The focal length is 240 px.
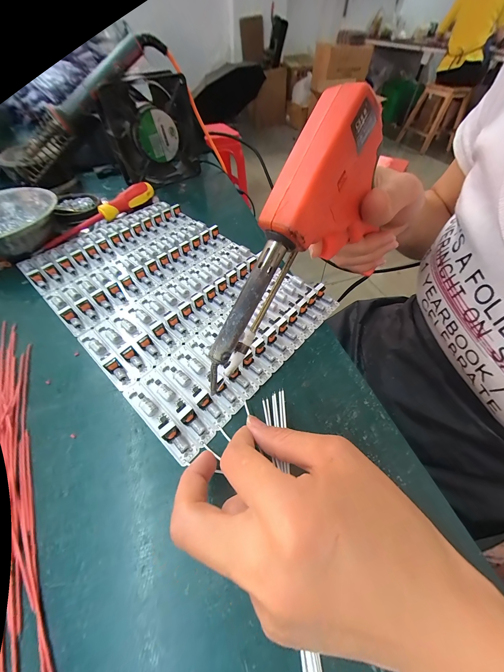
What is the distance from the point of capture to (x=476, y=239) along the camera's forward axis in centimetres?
19.3

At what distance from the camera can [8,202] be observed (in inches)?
12.38

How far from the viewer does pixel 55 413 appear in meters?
0.176

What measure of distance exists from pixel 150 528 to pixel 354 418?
14.6cm

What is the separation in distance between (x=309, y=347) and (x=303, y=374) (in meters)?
0.027

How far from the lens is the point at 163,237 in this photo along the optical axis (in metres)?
0.302

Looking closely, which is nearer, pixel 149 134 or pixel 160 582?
pixel 160 582

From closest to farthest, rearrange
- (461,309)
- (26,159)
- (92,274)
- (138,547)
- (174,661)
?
(174,661) < (138,547) < (461,309) < (92,274) < (26,159)

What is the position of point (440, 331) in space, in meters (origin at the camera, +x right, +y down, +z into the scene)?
(0.182, -0.004, 0.234)

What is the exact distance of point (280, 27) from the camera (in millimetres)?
1674

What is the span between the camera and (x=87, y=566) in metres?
0.129

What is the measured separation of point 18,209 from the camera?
0.321m

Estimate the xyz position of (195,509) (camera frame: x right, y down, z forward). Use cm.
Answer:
(-2.5, 7.6, 10.6)

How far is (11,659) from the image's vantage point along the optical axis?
0.362ft

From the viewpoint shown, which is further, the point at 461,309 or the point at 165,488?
the point at 461,309

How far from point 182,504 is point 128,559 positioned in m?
0.061

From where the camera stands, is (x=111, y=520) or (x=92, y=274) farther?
(x=92, y=274)

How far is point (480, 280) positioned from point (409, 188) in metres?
0.094

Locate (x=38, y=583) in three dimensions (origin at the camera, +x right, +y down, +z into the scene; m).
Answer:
(-0.110, 0.128, 0.125)

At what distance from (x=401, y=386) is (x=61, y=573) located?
12.46 inches

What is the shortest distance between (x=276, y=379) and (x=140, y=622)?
14.8 cm

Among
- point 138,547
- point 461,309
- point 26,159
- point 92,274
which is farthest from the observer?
point 26,159

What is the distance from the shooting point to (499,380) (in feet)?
0.606
